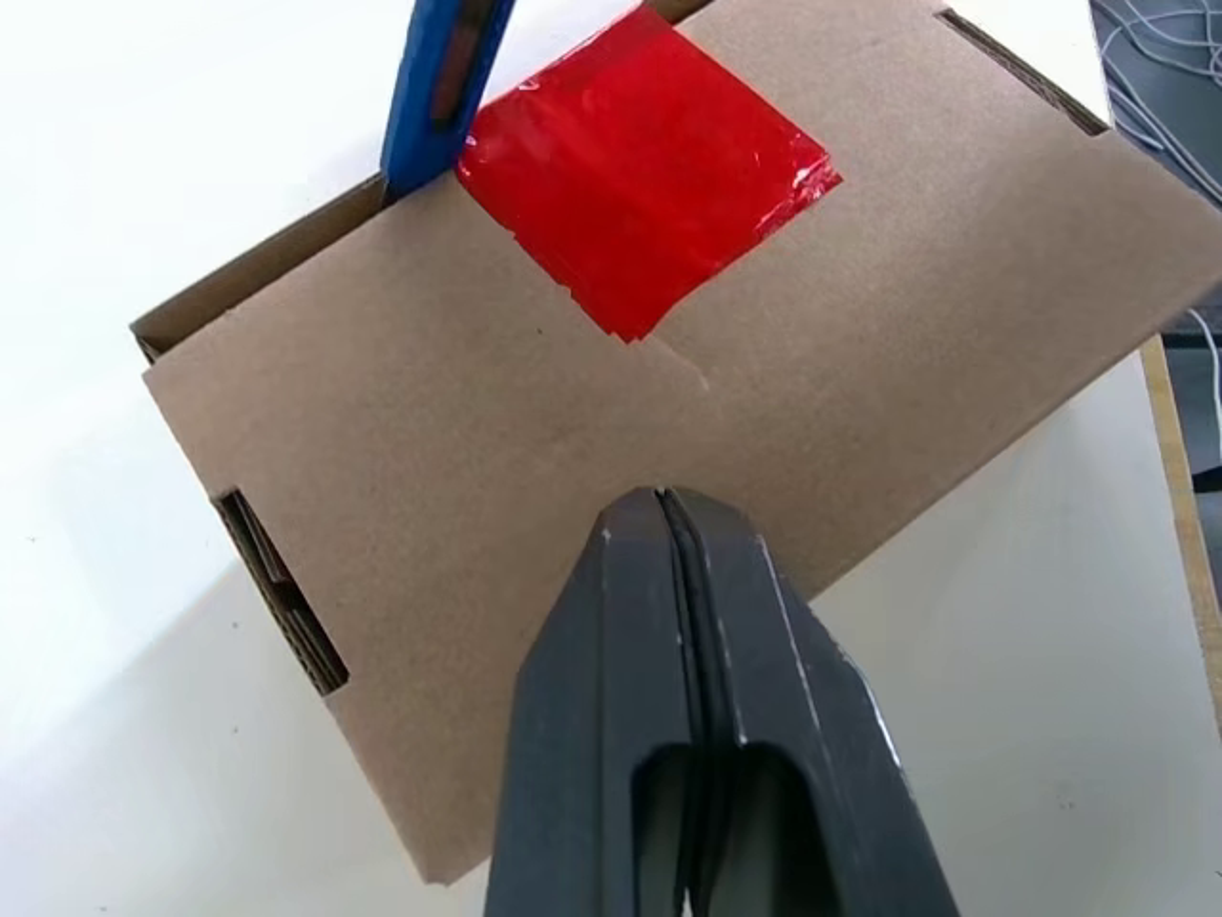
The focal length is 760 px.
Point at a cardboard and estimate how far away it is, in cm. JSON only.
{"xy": [422, 447], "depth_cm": 11.0}
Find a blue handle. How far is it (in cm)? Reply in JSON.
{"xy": [451, 33], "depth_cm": 10.1}
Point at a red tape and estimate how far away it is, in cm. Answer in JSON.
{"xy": [634, 167], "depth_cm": 12.2}
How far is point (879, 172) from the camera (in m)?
0.122
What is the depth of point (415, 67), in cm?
10.3
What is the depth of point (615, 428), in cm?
10.9
